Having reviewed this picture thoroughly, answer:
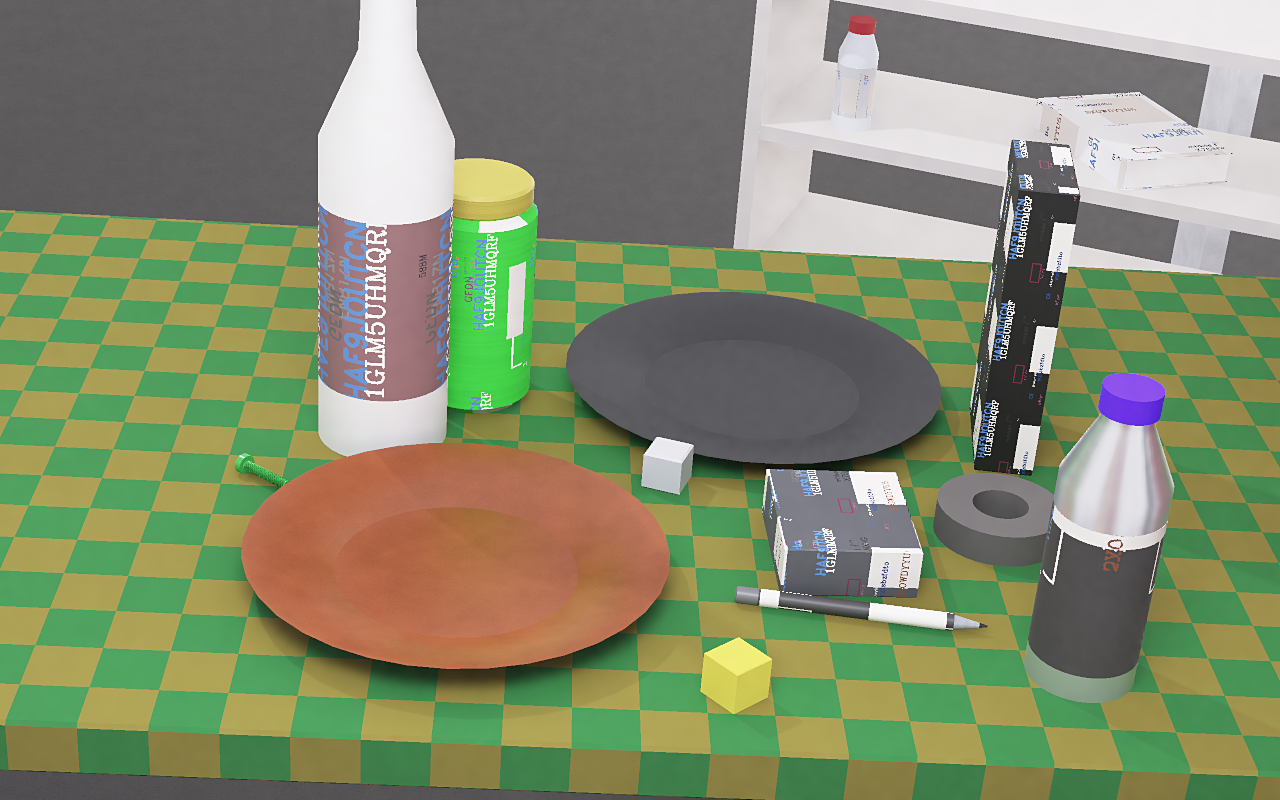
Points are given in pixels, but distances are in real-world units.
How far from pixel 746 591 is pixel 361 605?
0.664 feet

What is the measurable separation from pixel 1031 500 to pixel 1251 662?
0.160 m

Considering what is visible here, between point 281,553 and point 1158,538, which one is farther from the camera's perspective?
point 281,553

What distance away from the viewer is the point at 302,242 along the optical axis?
1525 millimetres

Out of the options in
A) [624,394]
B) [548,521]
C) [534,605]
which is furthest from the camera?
[624,394]

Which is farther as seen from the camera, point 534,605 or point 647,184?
point 647,184

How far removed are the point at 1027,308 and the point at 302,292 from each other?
0.497 m

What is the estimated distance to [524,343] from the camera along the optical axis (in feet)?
4.293

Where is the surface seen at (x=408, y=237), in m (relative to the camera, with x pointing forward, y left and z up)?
(1.194, 0.128, 0.090)

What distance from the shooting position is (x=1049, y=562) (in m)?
1.074

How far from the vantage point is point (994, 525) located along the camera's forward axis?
1201mm

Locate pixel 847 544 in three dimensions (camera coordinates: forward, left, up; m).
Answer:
(1.152, -0.111, -0.077)

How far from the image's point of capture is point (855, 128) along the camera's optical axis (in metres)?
2.419

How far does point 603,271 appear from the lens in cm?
151.5

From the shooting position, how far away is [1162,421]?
136.9 cm

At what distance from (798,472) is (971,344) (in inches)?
10.98

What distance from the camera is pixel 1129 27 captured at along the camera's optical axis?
2.254m
